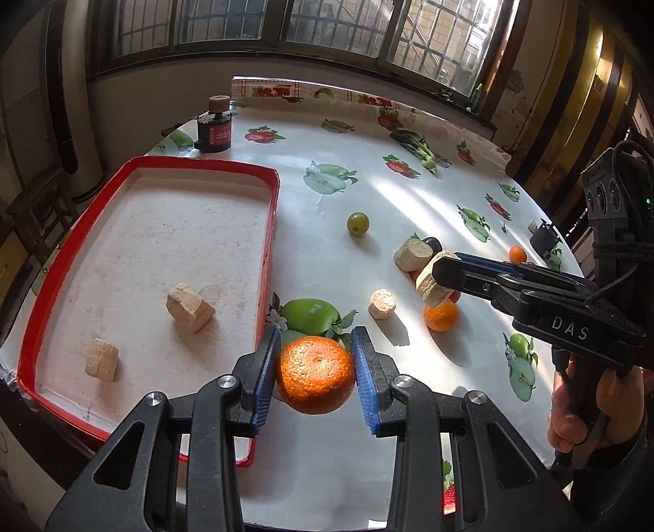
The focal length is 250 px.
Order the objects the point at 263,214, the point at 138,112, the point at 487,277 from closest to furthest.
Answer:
the point at 487,277
the point at 263,214
the point at 138,112

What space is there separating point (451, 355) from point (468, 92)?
1.672 meters

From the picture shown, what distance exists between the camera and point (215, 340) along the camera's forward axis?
0.579ft

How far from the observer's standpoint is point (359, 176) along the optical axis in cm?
37.8

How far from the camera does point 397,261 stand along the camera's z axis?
0.871 ft

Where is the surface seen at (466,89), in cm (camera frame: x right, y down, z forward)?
(95.3, -112.3, 106.4)

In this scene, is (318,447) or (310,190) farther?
(310,190)

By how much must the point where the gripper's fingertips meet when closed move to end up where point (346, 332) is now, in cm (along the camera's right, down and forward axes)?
(2.7, 1.9, 7.6)

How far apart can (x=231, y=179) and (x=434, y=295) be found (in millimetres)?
265

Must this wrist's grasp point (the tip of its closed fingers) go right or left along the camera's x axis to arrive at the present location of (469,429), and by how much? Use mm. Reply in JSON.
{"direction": "right", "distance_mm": 47}

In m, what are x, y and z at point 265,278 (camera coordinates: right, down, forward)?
(-0.037, 0.008, 0.189)

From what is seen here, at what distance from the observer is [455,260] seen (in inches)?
5.39

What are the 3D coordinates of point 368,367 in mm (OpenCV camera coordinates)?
(21, 38, 90)

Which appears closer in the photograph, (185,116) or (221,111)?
(221,111)

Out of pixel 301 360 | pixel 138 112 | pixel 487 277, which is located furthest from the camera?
pixel 138 112

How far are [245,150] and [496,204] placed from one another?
56.1 cm

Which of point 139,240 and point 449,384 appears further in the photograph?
point 139,240

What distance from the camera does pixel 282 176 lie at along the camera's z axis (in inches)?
13.34

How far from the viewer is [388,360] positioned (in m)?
0.094

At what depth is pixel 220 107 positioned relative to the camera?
0.310 metres

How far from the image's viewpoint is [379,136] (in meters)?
0.542

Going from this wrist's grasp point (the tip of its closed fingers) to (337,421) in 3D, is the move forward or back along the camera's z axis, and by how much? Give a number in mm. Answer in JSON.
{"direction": "forward", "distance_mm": 27}

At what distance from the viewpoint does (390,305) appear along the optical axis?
209 millimetres

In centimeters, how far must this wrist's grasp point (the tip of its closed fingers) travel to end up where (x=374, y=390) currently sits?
5.7

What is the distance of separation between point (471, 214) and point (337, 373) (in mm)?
436

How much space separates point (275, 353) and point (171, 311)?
107mm

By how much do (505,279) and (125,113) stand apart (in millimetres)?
2060
